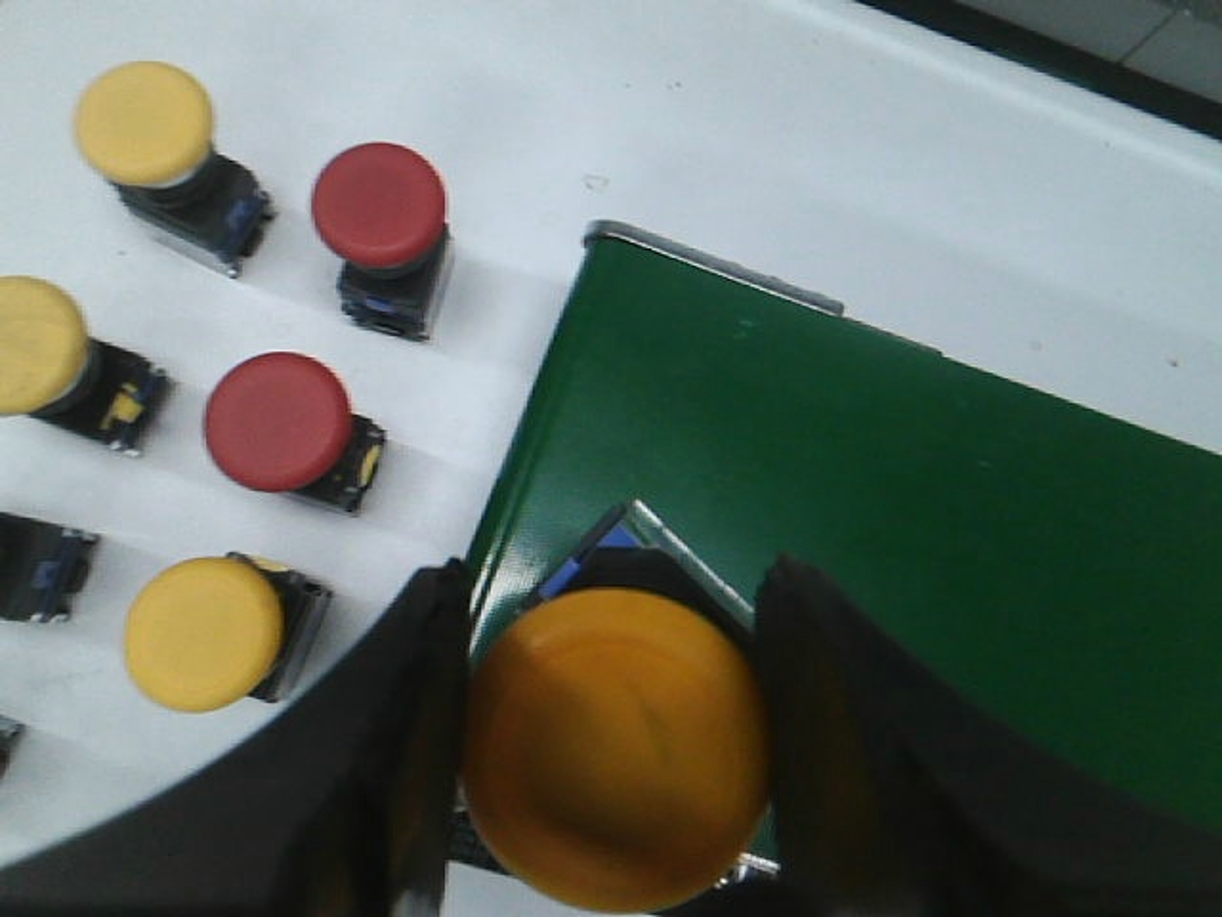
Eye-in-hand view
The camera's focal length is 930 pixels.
Looking from the bottom of the picture upward, is the yellow button near (205, 625) seen later than the red button near (379, 195)? Answer: No.
If the photo were read like a map with north at the top, which of the yellow button near (205, 625) or the red button near (379, 195) would be further north? Answer: The red button.
